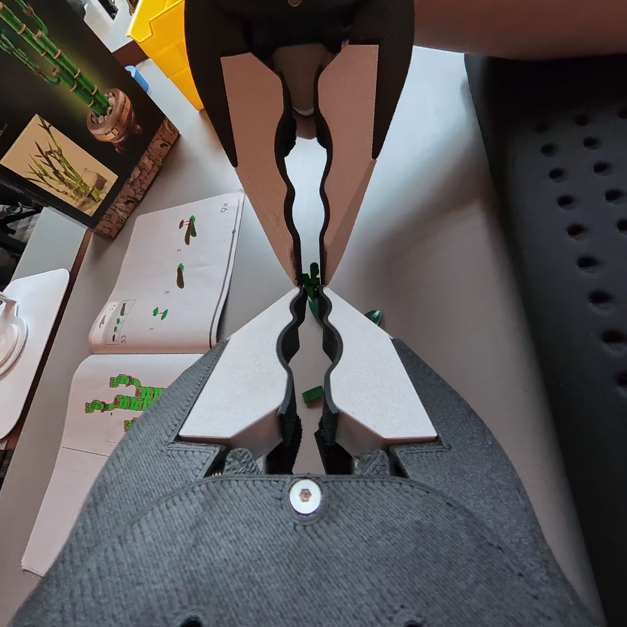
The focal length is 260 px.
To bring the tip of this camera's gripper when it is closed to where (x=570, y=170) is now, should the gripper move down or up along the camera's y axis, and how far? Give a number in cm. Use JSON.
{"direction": "up", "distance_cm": 7.8}

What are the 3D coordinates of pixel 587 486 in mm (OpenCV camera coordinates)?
(133, 84, 127)

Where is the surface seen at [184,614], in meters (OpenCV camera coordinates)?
(-0.019, 0.043, 0.038)

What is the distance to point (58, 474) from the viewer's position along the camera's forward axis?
0.856ft

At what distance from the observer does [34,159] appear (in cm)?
28.2

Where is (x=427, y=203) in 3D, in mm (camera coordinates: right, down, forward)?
(97, -93, 223)

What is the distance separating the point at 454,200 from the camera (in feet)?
0.71

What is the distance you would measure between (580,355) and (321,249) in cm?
14.7

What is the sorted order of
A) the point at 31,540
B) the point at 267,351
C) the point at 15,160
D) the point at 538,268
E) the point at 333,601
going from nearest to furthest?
the point at 333,601 < the point at 267,351 < the point at 538,268 < the point at 31,540 < the point at 15,160

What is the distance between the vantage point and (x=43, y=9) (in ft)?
0.84

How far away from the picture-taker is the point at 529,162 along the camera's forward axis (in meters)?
0.18

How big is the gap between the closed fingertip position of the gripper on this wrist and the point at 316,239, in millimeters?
111

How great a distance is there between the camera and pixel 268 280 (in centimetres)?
25.3

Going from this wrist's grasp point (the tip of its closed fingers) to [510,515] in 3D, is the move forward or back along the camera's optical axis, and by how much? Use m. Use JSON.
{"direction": "back", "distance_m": 0.102}

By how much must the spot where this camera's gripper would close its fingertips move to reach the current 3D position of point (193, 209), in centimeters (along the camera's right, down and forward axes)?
(-14.9, -11.5, 17.5)

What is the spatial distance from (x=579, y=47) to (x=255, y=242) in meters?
0.28

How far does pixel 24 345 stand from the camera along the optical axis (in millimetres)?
351

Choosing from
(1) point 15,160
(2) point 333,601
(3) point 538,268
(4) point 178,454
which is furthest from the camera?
(1) point 15,160

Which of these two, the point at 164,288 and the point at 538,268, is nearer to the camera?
the point at 538,268

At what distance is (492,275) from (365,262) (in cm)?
9.2

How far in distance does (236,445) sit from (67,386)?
357 mm

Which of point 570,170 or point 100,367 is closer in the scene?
point 570,170

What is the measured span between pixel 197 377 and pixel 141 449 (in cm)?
2.3

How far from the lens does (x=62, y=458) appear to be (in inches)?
10.46

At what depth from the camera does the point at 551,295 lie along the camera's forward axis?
15.3 centimetres

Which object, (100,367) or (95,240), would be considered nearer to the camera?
(100,367)

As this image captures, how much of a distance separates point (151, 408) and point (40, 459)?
1.131ft
